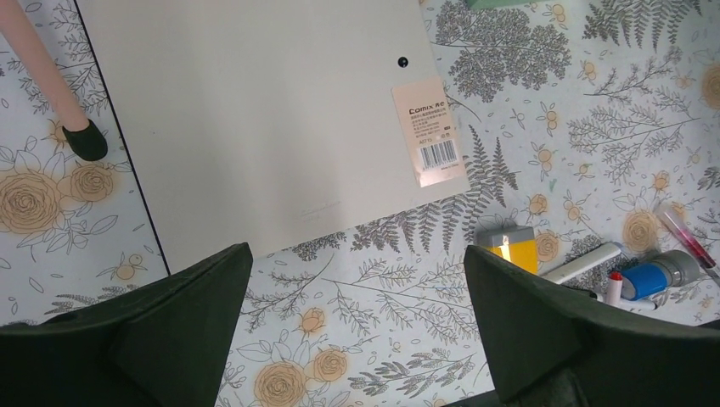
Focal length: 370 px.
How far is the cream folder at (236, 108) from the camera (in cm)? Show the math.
Physical size ≈ 23.2 cm
Edges: (126, 139), (432, 55)
Size in the image = sqrt((432 - 126)^2 + (139 - 55)^2) = 317 px
Depth = focal length * physical size / size in the image = 370 * 23.2 / 317 = 27.1 cm
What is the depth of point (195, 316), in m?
0.099
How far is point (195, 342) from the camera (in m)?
0.100
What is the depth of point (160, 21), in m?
0.257
